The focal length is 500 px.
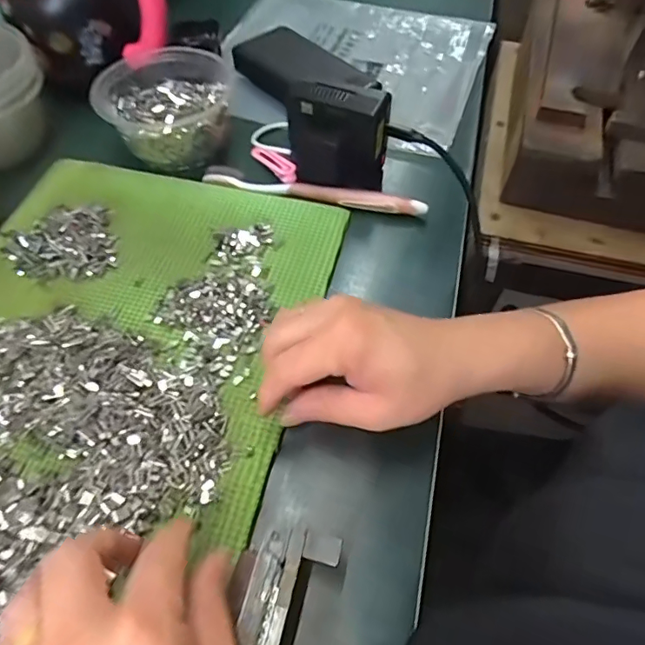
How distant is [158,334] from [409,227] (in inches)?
8.29

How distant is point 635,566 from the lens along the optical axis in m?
0.173

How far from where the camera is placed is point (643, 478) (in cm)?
19.1

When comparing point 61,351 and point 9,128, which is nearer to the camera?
point 61,351

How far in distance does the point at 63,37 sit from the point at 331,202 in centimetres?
29.1

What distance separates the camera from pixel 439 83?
522 millimetres

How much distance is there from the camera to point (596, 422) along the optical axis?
232 mm

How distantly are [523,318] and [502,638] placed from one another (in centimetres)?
17.6

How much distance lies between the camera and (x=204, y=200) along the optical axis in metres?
0.411

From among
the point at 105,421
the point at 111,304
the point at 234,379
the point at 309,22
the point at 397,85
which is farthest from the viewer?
the point at 309,22

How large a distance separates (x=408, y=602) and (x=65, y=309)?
0.281 meters

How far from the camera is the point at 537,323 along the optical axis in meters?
0.290

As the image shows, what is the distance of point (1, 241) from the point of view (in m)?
0.389

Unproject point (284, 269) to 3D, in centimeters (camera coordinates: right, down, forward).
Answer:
(-2.8, -3.9, 37.1)

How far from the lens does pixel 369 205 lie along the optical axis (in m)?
0.410

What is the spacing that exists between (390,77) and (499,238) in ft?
0.754

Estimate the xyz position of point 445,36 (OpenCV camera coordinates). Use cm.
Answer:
(13.6, -31.5, 55.7)

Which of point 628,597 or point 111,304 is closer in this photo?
point 628,597

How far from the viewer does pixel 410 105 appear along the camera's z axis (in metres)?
0.496

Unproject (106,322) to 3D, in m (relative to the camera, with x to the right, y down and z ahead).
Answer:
(-0.145, 0.000, 0.340)

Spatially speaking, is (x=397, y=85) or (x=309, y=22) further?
(x=309, y=22)

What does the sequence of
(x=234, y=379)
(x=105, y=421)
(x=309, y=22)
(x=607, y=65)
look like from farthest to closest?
(x=309, y=22) → (x=607, y=65) → (x=234, y=379) → (x=105, y=421)

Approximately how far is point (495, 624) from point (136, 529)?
0.603 ft
